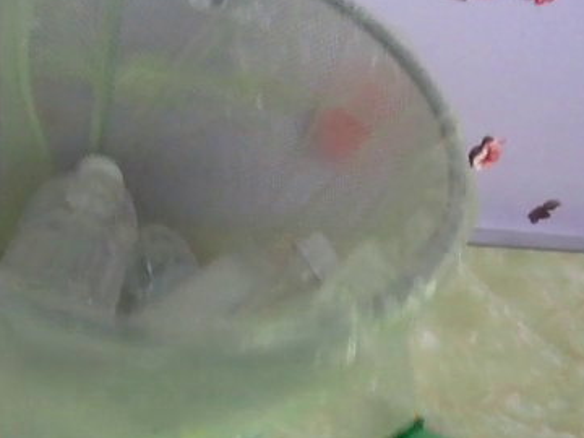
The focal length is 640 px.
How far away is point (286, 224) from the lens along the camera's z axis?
43.5 cm

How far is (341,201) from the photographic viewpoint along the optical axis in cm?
38.1

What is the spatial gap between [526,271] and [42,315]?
607 mm

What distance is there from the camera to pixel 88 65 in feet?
1.270

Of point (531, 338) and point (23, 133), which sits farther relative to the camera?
point (531, 338)

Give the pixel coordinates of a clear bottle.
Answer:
(75, 229)

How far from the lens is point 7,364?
192 mm

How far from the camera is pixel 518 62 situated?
1.833ft

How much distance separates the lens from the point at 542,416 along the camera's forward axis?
57.0cm

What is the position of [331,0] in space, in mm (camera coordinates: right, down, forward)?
(23, -123, 359)

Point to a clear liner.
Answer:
(198, 326)

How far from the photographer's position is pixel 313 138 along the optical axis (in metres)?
0.394

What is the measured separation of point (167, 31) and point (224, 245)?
0.568ft

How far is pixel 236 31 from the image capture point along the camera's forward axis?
1.265ft

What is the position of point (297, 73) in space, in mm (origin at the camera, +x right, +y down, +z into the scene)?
(4, -88, 388)

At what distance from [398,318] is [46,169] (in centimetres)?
29.6

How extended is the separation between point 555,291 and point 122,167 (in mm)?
482

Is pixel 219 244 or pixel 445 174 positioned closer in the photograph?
pixel 445 174

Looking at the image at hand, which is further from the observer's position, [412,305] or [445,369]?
[445,369]
